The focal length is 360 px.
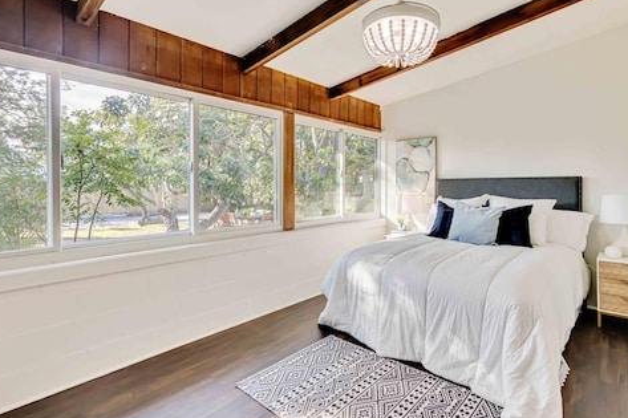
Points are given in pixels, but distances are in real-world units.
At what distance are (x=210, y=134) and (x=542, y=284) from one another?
8.93 ft

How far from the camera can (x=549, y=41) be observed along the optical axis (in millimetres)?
3300

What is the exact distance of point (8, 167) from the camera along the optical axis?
219 centimetres

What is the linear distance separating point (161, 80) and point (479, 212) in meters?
2.89

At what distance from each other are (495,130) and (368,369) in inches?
118

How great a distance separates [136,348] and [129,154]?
1.36m

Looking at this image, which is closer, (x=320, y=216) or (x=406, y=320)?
(x=406, y=320)

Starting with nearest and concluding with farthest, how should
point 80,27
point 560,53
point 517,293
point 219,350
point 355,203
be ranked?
point 517,293 → point 80,27 → point 219,350 → point 560,53 → point 355,203

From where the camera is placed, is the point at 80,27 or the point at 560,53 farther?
the point at 560,53

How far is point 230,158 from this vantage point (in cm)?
330

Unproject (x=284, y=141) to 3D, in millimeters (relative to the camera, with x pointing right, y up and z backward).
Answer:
(-289, 710, -3687)

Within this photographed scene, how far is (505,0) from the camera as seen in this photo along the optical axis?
257cm

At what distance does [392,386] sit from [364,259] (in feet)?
2.97

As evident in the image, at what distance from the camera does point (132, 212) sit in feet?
8.84

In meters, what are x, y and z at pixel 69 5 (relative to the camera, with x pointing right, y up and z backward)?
(-1.50, 1.27, -2.25)

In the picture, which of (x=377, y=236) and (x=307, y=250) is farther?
(x=377, y=236)

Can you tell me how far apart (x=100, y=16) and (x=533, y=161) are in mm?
4049

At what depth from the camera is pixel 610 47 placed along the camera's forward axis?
313 cm

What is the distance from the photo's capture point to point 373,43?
1.97 metres

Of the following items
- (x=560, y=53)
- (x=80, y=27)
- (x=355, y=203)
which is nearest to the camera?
(x=80, y=27)

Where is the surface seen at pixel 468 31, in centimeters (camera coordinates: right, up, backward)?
(138, 159, -299)

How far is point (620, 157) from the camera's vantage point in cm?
315

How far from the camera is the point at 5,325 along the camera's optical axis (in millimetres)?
2144
